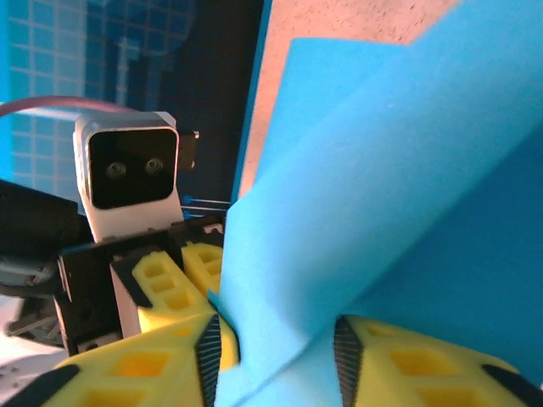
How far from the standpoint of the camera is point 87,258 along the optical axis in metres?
0.16

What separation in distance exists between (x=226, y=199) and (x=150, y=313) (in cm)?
60.9

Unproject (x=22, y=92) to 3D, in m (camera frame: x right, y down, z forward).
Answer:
(-0.417, -0.190, 0.548)

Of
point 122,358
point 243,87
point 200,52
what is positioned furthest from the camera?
point 243,87

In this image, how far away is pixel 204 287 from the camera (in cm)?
14.5

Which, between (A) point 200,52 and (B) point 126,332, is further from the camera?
(A) point 200,52

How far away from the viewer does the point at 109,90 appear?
592mm

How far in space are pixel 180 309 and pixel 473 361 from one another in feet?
0.33

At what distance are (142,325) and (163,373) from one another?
2.92 inches

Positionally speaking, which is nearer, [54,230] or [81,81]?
[54,230]

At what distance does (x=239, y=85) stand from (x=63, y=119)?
1.067 ft

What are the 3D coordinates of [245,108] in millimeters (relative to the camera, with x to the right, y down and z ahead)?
(-55, -202, 679)

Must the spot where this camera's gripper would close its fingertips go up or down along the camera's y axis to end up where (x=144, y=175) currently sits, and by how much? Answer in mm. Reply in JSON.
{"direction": "up", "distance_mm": 51}

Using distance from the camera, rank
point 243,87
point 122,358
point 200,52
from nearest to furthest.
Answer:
1. point 122,358
2. point 200,52
3. point 243,87

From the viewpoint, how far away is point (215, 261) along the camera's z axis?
160 millimetres

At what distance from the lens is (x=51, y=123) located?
0.57 m

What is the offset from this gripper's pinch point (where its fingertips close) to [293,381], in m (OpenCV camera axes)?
(0.006, 0.023, 0.015)

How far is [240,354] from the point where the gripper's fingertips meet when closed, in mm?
41

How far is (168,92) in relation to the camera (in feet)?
2.05

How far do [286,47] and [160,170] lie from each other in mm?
409

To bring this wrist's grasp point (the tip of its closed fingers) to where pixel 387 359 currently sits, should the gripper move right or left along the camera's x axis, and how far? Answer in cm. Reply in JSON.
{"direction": "right", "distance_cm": 2.1}

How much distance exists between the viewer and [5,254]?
198mm

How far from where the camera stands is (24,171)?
1.893ft

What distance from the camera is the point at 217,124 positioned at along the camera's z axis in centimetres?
67.1

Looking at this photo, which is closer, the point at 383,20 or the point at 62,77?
the point at 383,20

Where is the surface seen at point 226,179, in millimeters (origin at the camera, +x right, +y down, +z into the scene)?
(-100, -59, 713)

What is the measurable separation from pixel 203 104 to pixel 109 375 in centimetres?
64.3
